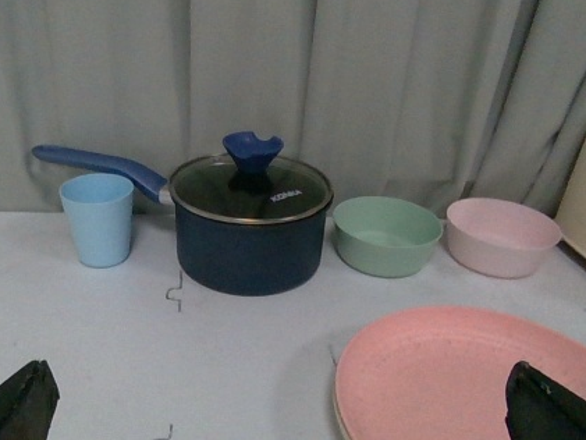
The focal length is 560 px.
How far ahead of your fingertips is the pink plate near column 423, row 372, counting only the way the gripper faces, in inches? Roughly is fine. Say it as you would aloud.
Answer:
ten inches
For the fingers to point straight at the pink plate, how much horizontal and vertical travel is needed, in inches? Roughly is fine. Say it as you would aloud.
Answer:
six inches right, ten inches down
